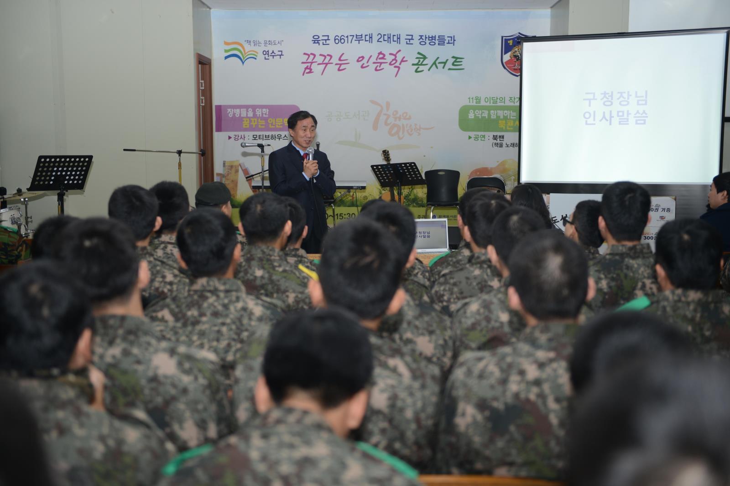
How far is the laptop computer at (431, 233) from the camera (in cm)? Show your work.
Endpoints: (431, 218), (431, 253)
Actual size ≈ 23.2 cm
Apparent size = 253 − 218 = 35 px
Focal length ≈ 640 px
Depth = focal length × actual size / apparent size = 640 × 23.2 / 35 = 424.2 cm
